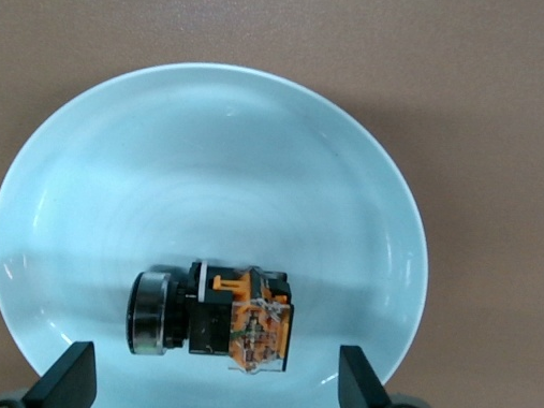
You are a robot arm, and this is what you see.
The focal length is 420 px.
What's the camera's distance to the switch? roughly 16.4 centimetres
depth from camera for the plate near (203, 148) roughly 17.4 centimetres
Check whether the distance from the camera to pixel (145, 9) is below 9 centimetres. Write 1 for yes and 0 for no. 0
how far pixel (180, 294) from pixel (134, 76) roughly 8.8 centimetres
